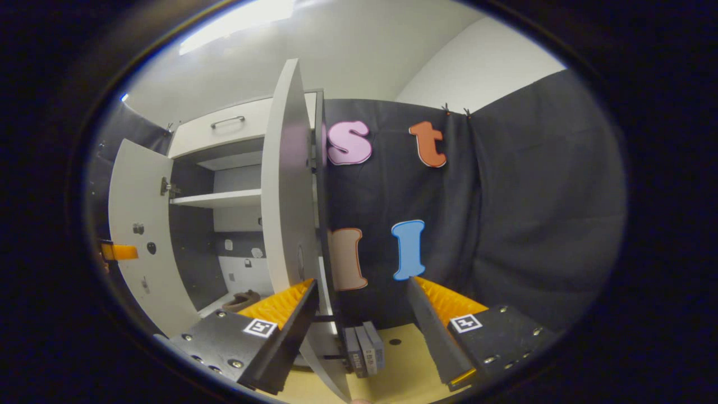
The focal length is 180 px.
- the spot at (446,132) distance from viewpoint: 72.3 centimeters.
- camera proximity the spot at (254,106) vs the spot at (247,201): The spot at (254,106).
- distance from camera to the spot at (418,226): 67.5 centimeters.
